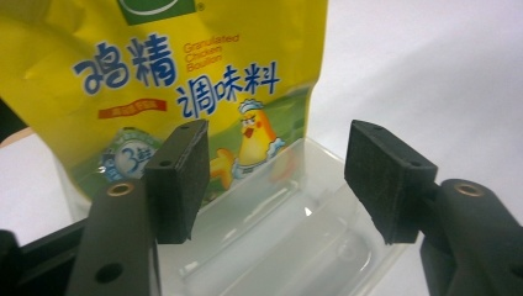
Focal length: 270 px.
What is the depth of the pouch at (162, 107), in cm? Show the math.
True size ≈ 14.3 cm
Edge pixels: (11, 107), (307, 107)
Size in pixels = 307 - 11 = 296 px
Depth = focal length × true size / size in pixels = 270 × 14.3 / 296 = 13.0 cm
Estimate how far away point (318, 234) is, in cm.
20.2
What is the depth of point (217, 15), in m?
0.12
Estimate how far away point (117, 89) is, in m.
0.12
